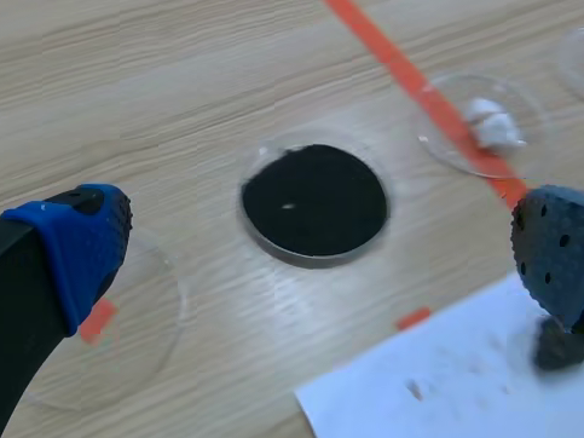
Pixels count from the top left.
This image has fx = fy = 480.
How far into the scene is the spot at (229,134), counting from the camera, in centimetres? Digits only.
30.3

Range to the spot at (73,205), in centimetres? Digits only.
9.3

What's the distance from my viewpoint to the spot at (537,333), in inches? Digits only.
9.5

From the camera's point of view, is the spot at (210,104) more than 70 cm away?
nope

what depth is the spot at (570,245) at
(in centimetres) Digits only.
9.1

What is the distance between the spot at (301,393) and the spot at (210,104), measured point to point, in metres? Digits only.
0.193

